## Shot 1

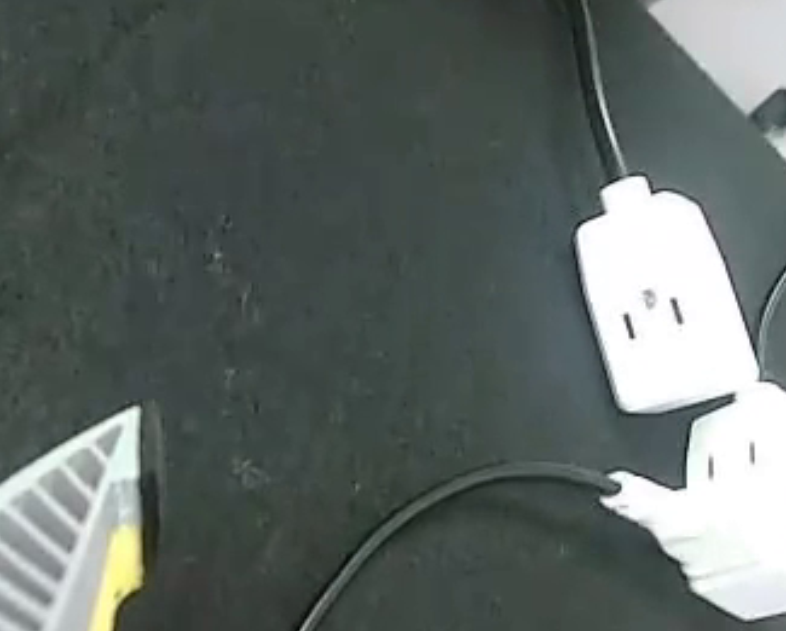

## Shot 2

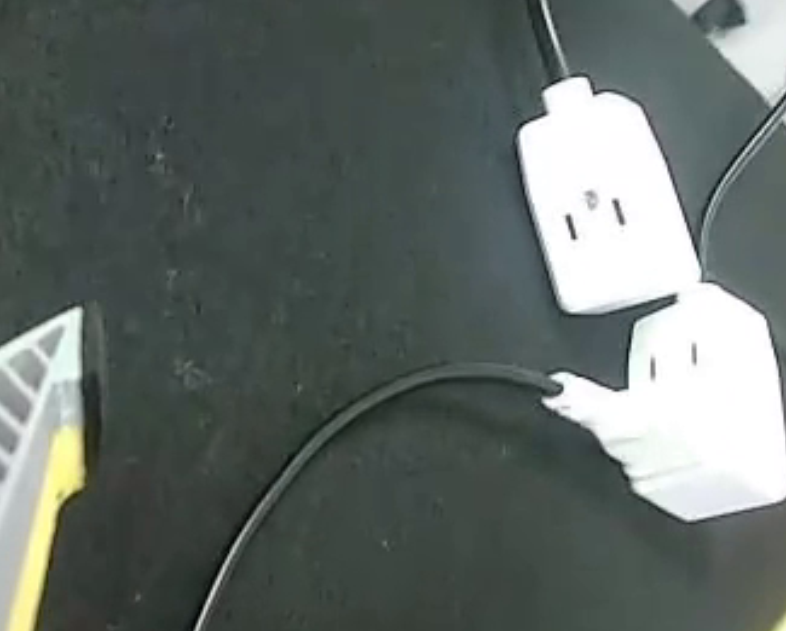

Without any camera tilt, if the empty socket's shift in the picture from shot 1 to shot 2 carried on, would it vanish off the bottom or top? top
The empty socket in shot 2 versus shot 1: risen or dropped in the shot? risen
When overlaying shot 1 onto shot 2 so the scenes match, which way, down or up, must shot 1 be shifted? up
